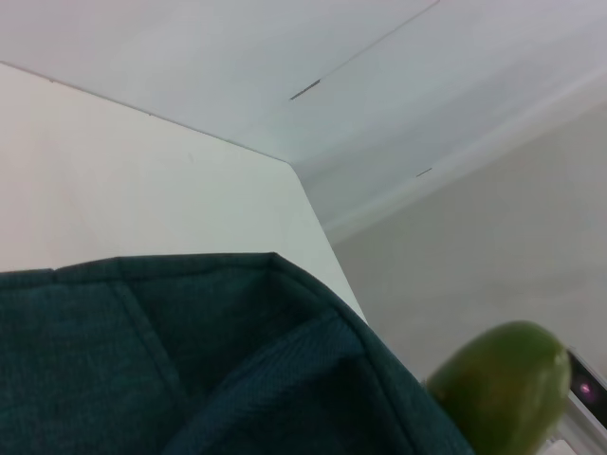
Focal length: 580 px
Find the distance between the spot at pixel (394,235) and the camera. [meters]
1.601 meters

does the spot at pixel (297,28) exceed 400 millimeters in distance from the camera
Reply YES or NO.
YES

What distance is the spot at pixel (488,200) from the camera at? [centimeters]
152.8 centimeters

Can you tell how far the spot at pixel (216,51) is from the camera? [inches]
21.5 inches

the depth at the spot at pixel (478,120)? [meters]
1.108 meters

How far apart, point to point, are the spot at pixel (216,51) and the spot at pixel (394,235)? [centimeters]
112.4 centimeters

